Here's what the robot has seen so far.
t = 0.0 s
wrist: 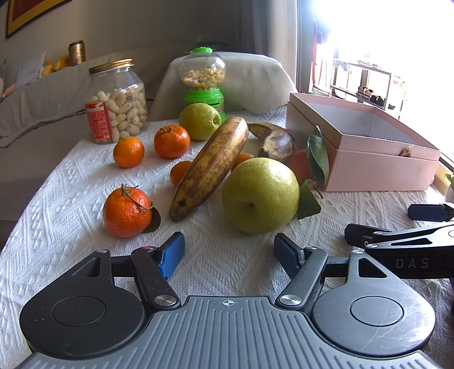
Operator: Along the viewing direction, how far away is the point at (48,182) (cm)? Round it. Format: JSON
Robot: {"value_cm": 23}
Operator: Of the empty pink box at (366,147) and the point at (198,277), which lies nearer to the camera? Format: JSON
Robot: {"value": "point at (198,277)"}
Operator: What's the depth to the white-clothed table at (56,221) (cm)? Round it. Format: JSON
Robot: {"value_cm": 17}
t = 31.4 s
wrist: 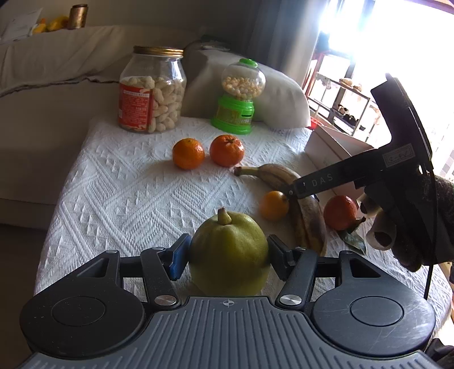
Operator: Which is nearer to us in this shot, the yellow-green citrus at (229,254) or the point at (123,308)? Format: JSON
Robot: {"value": "point at (123,308)"}
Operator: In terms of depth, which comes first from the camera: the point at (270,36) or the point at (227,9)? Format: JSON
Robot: {"value": "point at (270,36)"}
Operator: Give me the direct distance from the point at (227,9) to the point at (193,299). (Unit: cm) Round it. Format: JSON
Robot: {"value_cm": 142}
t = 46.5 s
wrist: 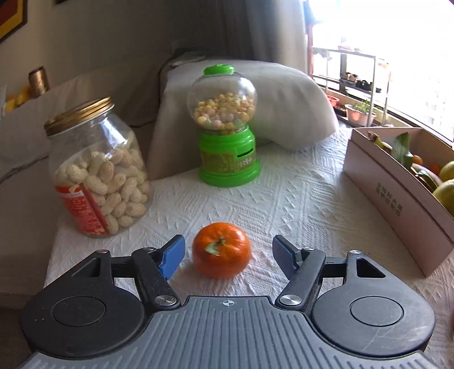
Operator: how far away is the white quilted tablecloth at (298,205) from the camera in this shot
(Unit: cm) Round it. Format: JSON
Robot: {"value_cm": 24}
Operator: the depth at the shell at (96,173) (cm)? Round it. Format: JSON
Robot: {"value_cm": 19}
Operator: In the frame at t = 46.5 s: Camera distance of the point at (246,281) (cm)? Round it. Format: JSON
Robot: {"value_cm": 17}
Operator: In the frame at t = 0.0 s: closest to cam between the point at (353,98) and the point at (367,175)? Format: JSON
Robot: {"value": "point at (367,175)"}
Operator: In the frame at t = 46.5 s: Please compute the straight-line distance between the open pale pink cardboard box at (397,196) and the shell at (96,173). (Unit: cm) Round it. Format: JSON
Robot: {"value_cm": 32}
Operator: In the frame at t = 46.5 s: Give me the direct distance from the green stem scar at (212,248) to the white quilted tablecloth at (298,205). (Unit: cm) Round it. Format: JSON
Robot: {"value_cm": 13}
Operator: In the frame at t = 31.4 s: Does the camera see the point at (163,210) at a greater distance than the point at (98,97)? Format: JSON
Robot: {"value": false}
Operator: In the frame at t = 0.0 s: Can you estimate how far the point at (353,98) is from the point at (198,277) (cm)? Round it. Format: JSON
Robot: {"value_cm": 300}
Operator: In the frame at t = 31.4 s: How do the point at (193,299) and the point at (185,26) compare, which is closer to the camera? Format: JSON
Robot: {"value": "point at (193,299)"}
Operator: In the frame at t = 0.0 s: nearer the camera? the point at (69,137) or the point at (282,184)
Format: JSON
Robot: {"value": "point at (282,184)"}
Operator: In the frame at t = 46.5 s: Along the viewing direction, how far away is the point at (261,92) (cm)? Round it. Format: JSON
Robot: {"value_cm": 28}
